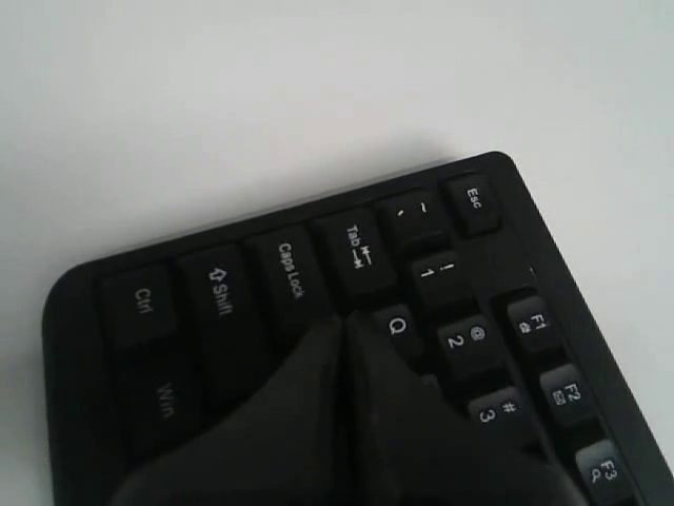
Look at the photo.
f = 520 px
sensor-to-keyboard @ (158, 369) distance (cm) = 13
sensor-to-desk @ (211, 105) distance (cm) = 17
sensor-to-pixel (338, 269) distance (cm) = 14
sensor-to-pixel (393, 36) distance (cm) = 19
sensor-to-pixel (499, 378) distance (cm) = 13
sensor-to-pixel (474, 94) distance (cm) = 19
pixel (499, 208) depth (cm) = 15
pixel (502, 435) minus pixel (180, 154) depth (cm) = -4
